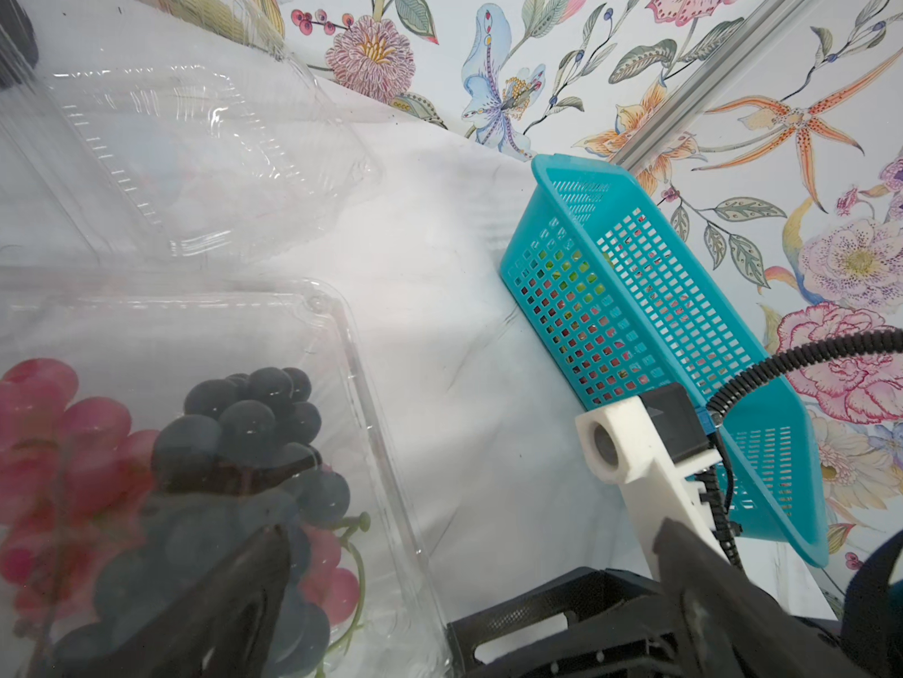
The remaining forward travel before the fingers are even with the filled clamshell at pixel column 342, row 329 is 158 millimetres.
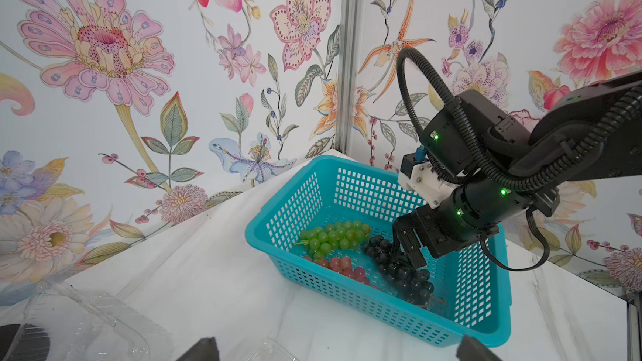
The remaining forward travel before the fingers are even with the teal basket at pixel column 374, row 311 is 194 millimetres.
